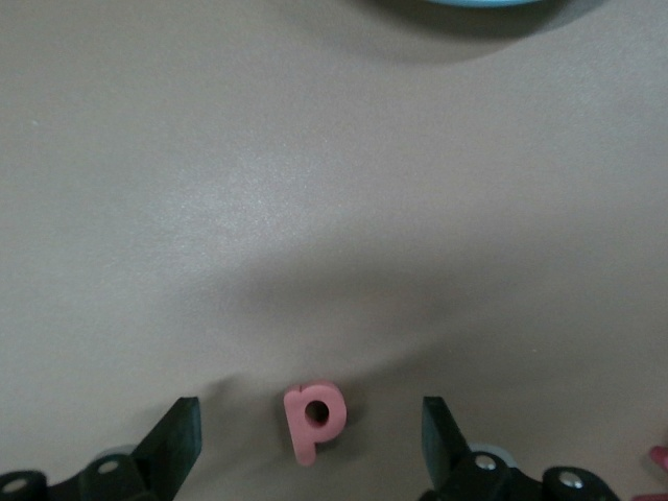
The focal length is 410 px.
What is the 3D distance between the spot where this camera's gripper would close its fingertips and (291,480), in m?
0.041

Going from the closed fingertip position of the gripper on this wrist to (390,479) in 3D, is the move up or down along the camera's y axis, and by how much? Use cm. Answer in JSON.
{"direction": "down", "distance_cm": 3.9}

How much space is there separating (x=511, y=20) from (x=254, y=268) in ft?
0.533

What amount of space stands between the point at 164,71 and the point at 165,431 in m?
0.145

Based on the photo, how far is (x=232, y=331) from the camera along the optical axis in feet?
0.578

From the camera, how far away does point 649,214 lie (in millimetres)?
188

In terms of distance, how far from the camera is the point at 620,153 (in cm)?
18.7

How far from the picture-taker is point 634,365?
7.37 inches

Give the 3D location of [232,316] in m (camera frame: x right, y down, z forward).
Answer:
(-0.046, 0.027, 0.176)

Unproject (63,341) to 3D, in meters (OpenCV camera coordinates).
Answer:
(-0.118, 0.037, 0.172)

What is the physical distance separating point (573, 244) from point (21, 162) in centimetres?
24.6

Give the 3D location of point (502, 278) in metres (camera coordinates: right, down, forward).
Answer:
(0.075, 0.010, 0.183)

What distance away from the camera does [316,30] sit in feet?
0.584

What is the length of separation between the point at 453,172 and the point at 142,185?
0.137 meters

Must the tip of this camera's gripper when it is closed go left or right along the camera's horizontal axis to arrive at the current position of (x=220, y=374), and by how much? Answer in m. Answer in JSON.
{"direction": "left", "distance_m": 0.040}

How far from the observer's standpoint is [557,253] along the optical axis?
18.5 centimetres

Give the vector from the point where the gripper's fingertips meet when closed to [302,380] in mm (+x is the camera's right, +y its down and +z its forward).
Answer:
(-5, -7, 14)

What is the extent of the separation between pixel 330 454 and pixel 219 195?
4.90 inches

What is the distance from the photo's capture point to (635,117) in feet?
0.614

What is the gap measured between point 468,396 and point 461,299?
44 mm

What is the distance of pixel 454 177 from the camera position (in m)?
0.181

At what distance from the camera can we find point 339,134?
0.585 ft
